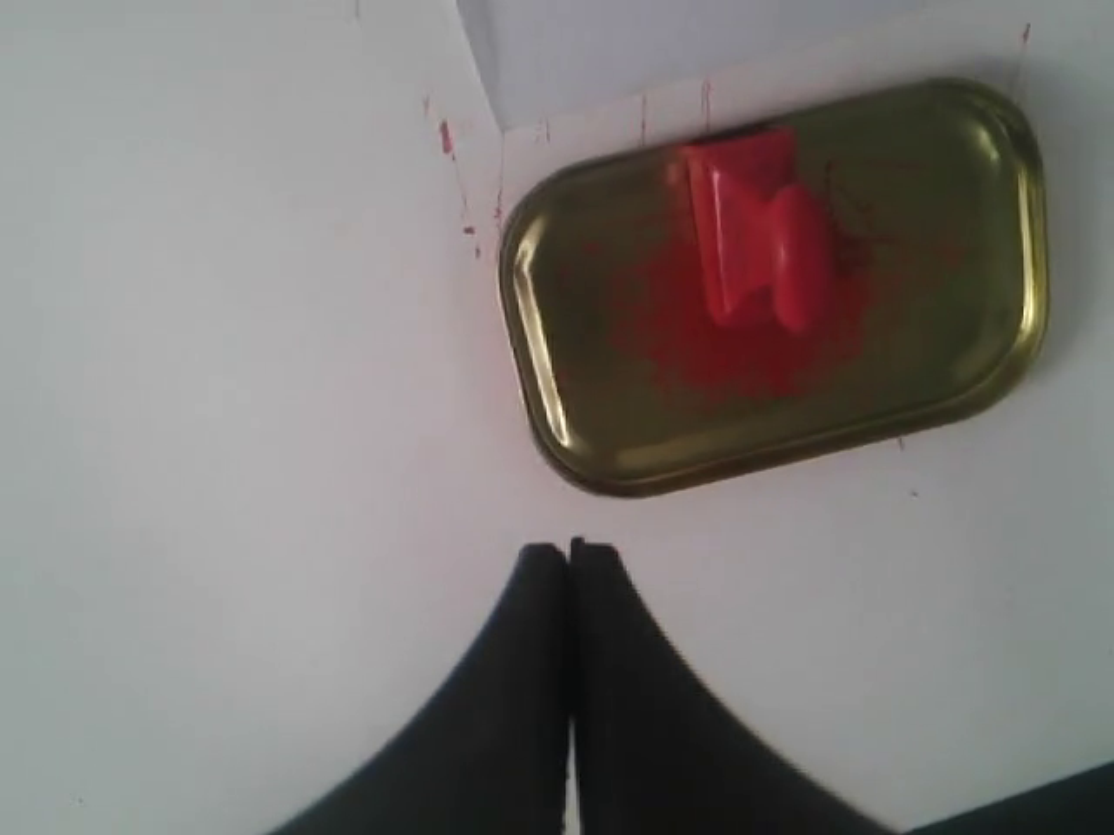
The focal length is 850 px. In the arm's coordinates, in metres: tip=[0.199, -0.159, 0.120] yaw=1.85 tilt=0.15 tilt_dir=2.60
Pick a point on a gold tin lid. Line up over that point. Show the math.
Gold tin lid: pixel (949, 366)
Where the gripper would land: (516, 406)
Offset right in the picture: about 0.111 m
Offset up in the picture: about 0.008 m
Picture right, in the arm's axes = (cos(yaw), sin(yaw)) = (cos(1.85), sin(1.85)) = (-0.276, 0.961)
Picture up, in the arm's axes = (-sin(yaw), cos(yaw)) = (-0.961, -0.276)
Move = offset right * picture right + offset up * picture up = 0.111 * (-0.276, 0.961) + 0.008 * (-0.961, -0.276) = (-0.038, 0.104) m
Target = tip + move = (0.199, -0.159) + (-0.038, 0.104) = (0.161, -0.055) m
Distance to move = sqrt((-0.038)^2 + 0.104^2) = 0.111 m
Lined up before moving (within 0.02 m)? 0.111 >= 0.02, so no
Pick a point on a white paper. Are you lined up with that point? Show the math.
White paper: pixel (662, 42)
Where the gripper would land: (516, 406)
Offset right in the picture: about 0.035 m
Offset up in the picture: about 0.086 m
Picture right, in the arm's axes = (cos(yaw), sin(yaw)) = (cos(1.85), sin(1.85)) = (-0.276, 0.961)
Picture up, in the arm's axes = (-sin(yaw), cos(yaw)) = (-0.961, -0.276)
Move = offset right * picture right + offset up * picture up = 0.035 * (-0.276, 0.961) + 0.086 * (-0.961, -0.276) = (-0.092, 0.010) m
Target = tip + move = (0.199, -0.159) + (-0.092, 0.010) = (0.107, -0.149) m
Distance to move = sqrt((-0.092)^2 + 0.010^2) = 0.093 m
Lined up (within 0.02 m)? 0.093 >= 0.02, so no
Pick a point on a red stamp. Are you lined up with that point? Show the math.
Red stamp: pixel (752, 232)
Where the gripper would land: (516, 406)
Offset right in the picture: about 0.050 m
Offset up in the picture: about 0.045 m
Picture right, in the arm's axes = (cos(yaw), sin(yaw)) = (cos(1.85), sin(1.85)) = (-0.276, 0.961)
Picture up, in the arm's axes = (-sin(yaw), cos(yaw)) = (-0.961, -0.276)
Move = offset right * picture right + offset up * picture up = 0.050 * (-0.276, 0.961) + 0.045 * (-0.961, -0.276) = (-0.057, 0.036) m
Target = tip + move = (0.199, -0.159) + (-0.057, 0.036) = (0.142, -0.123) m
Distance to move = sqrt((-0.057)^2 + 0.036^2) = 0.067 m
Lined up (within 0.02 m)? 0.067 >= 0.02, so no
